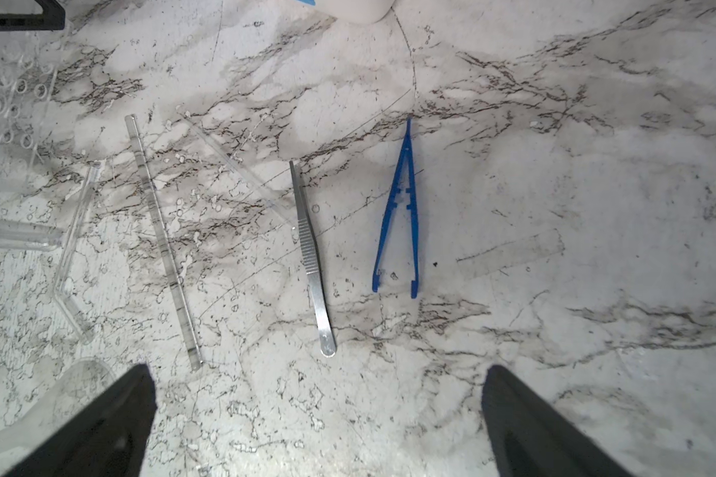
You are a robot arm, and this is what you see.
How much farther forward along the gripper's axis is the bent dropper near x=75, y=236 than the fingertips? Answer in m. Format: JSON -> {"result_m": 0.175}
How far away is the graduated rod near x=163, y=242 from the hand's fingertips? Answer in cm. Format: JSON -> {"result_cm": 20.1}
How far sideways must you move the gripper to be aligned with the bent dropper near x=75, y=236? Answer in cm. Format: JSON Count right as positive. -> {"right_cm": -19.7}
